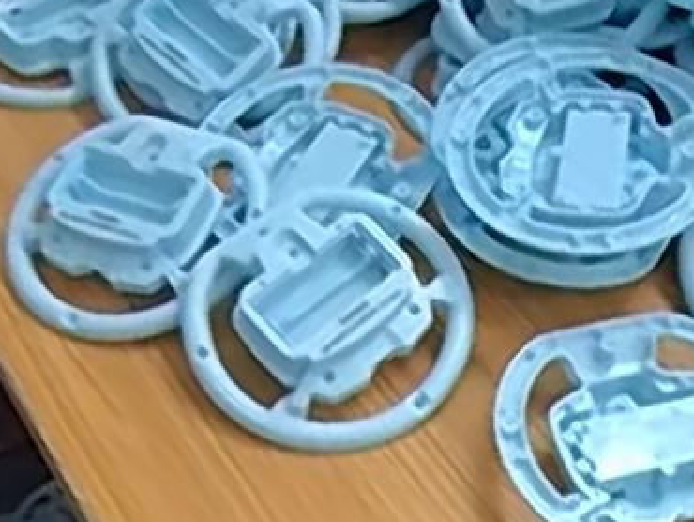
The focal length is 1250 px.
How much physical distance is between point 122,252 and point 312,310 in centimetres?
7.7

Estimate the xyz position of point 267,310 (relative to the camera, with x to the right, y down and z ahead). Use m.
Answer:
(-0.028, 0.018, 0.452)

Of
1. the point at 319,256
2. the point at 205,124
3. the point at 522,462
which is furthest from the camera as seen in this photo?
the point at 205,124

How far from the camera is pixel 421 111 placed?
518mm

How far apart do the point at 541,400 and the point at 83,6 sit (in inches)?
12.06

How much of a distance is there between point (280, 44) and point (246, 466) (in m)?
0.209

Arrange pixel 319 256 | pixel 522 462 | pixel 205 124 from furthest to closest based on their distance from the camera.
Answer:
pixel 205 124, pixel 319 256, pixel 522 462

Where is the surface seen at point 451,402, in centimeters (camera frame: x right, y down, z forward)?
(3.7, 5.1, 45.4)

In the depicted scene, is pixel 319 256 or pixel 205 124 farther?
pixel 205 124

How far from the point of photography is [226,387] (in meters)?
0.449

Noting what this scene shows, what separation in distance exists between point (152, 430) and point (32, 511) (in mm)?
788

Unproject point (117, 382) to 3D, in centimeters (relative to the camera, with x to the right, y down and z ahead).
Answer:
(-8.3, 4.4, 46.4)

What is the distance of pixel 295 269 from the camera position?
457mm

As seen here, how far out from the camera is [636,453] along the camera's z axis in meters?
0.428

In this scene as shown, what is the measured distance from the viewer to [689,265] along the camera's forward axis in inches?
18.94

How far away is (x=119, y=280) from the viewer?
477mm

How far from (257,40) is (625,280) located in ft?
0.626

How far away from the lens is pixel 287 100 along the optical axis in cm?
53.9

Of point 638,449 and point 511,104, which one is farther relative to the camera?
point 511,104

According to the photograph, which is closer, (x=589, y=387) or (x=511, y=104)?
(x=589, y=387)

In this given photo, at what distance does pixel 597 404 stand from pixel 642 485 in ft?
0.109

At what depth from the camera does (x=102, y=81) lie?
1.841ft

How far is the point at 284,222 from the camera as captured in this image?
466 mm
